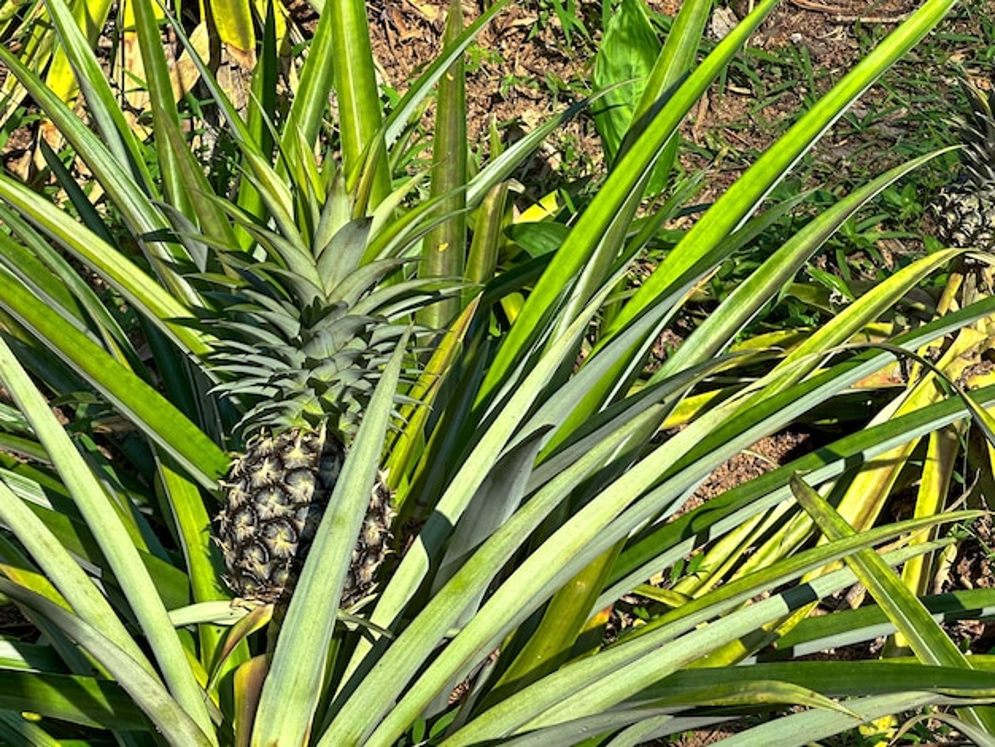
- breadth of the pineapple seen at (x=302, y=409) (centimetres): 10.2
- the pineapple crown seen at (x=310, y=329) real width (centimetres): 15.9
- the pineapple seen at (x=302, y=409) span (centimetres): 27.1
- depth at the pineapple crown seen at (x=310, y=329) (centimetres): 116.9
- camera range to the pineapple seen at (x=302, y=409) (centimetres): 121.2
